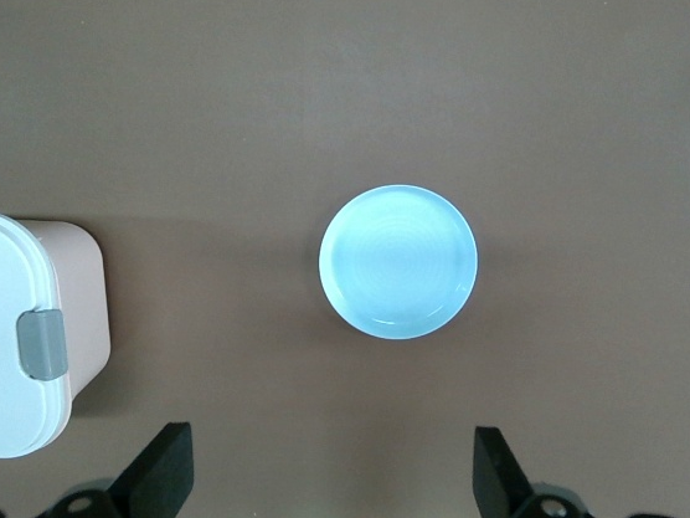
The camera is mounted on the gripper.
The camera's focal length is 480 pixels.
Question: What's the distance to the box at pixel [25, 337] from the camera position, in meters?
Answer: 0.427 m

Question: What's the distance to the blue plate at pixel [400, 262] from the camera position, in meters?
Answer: 0.579 m

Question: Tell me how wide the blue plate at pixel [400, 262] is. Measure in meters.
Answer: 0.186 m

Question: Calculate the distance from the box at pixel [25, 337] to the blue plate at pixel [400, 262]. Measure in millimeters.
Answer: 384 mm

